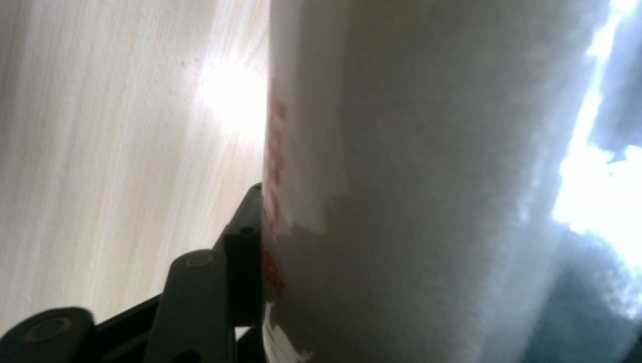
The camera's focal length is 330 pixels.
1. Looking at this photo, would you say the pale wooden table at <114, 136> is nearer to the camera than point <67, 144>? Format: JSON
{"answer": false}
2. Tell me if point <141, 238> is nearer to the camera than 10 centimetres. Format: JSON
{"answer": false}
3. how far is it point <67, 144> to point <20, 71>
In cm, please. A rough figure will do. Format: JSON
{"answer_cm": 3}
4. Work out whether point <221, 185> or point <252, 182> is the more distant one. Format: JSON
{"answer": "point <252, 182>"}
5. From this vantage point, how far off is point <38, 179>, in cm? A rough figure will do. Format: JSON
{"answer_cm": 14}
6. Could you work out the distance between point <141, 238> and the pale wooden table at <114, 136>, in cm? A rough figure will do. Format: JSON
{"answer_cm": 7}
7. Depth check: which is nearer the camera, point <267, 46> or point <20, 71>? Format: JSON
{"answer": "point <20, 71>"}
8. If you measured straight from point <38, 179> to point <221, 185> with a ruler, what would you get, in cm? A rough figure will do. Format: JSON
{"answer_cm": 16}
